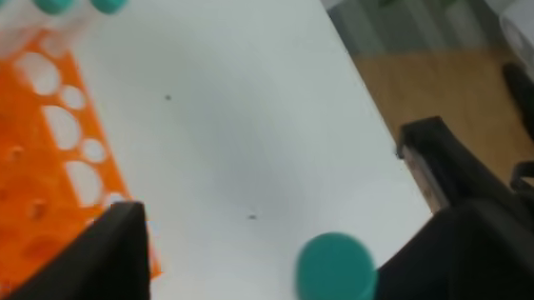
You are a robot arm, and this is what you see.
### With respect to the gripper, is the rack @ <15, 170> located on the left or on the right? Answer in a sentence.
For the rack @ <15, 170>, it's left.

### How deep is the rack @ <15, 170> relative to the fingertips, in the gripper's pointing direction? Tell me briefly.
About 22.0 cm.

